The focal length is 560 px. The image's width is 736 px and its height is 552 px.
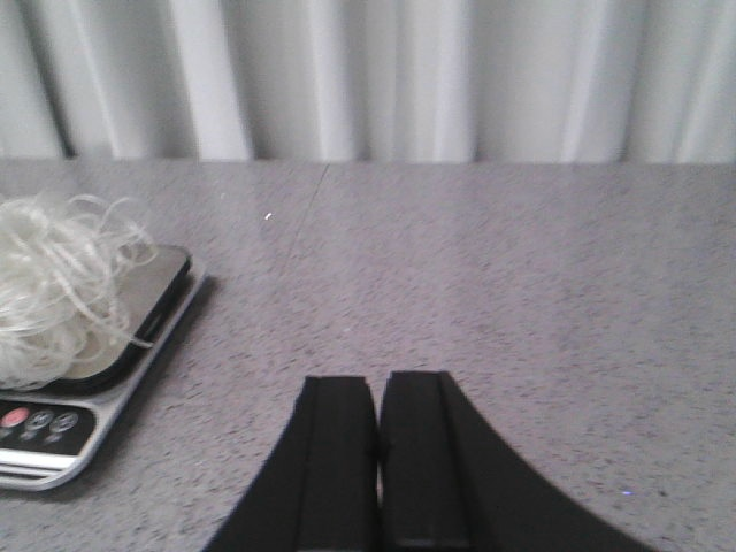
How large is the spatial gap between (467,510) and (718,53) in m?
0.641

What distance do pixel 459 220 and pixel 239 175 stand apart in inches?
10.20

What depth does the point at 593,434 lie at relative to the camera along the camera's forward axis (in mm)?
319

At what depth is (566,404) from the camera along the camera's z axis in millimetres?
338

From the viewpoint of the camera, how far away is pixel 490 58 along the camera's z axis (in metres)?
0.603

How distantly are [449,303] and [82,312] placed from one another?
0.248 meters

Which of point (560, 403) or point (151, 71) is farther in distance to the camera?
point (151, 71)

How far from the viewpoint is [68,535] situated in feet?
0.912

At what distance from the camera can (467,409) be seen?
9.4cm

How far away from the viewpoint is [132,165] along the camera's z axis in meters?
0.670

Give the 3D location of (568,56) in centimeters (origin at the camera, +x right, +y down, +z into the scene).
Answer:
(21.2, -21.4, 59.4)

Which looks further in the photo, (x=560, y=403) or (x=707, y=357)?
(x=707, y=357)

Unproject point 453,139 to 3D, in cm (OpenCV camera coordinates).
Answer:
(10.1, -13.9, 64.2)

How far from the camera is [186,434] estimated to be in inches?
12.90

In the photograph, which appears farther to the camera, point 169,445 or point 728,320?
point 728,320

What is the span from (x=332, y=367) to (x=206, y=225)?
0.235 meters

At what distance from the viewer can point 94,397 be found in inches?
12.75

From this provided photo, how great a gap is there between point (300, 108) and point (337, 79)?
0.214ft

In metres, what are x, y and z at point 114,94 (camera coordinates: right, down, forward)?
(-0.286, -0.192, 0.653)

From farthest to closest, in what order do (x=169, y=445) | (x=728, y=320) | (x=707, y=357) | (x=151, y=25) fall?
(x=151, y=25), (x=728, y=320), (x=707, y=357), (x=169, y=445)

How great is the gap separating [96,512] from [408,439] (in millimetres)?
263

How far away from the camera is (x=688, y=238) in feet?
1.612

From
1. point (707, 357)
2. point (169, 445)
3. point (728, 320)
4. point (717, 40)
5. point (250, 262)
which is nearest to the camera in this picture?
point (169, 445)
